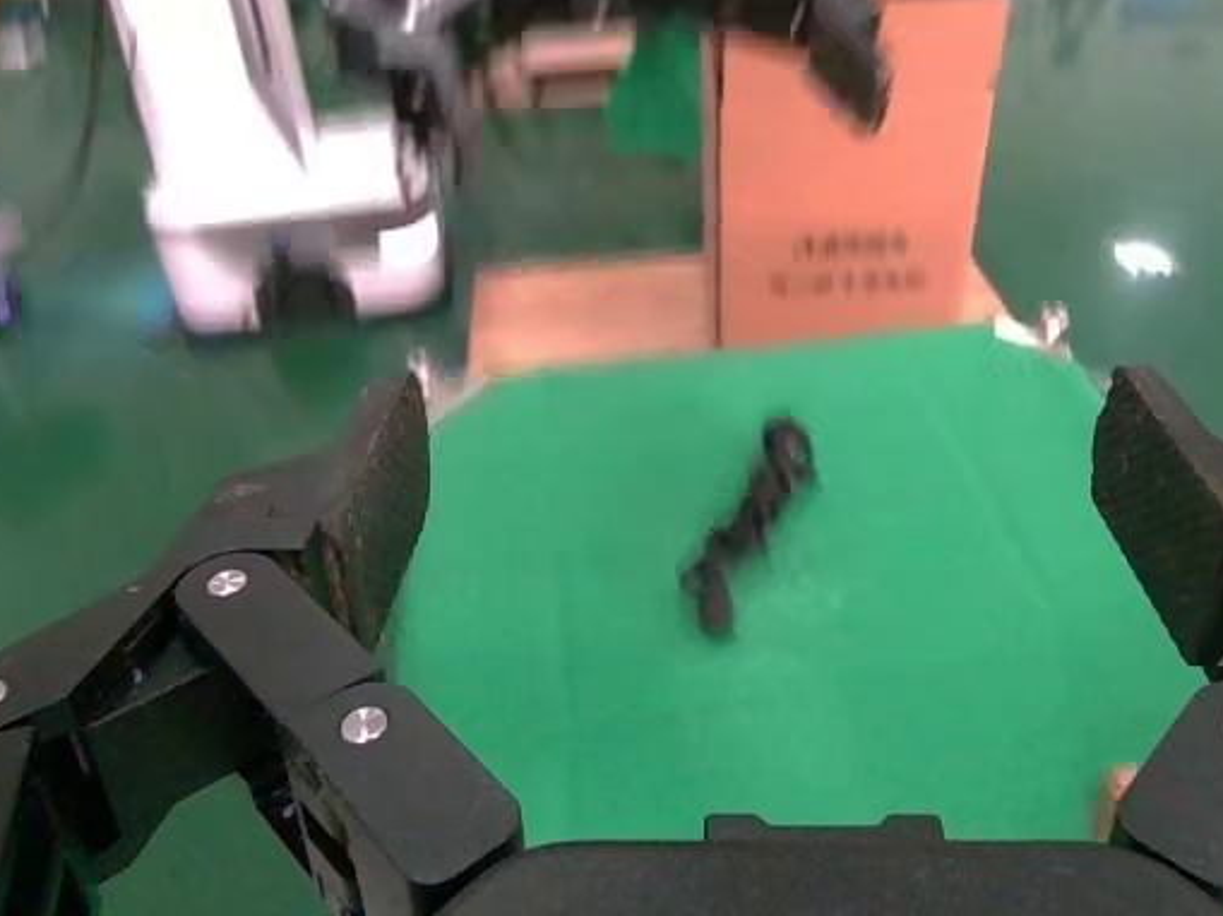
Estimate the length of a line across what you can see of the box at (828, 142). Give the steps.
True size ≈ 40.5 cm
Edges: (714, 138), (985, 149)
Apparent size = √((985 − 714)² + (149 − 138)²) = 271 px
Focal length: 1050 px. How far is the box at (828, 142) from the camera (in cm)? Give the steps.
Distance from the camera = focal length × true size ÷ apparent size = 1050 × 40.5 ÷ 271 = 156.9 cm
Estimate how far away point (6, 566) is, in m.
1.822
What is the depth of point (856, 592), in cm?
72.1
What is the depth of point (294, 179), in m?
2.198
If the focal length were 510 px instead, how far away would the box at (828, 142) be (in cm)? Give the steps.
Distance from the camera = focal length × true size ÷ apparent size = 510 × 40.5 ÷ 271 = 76.2 cm
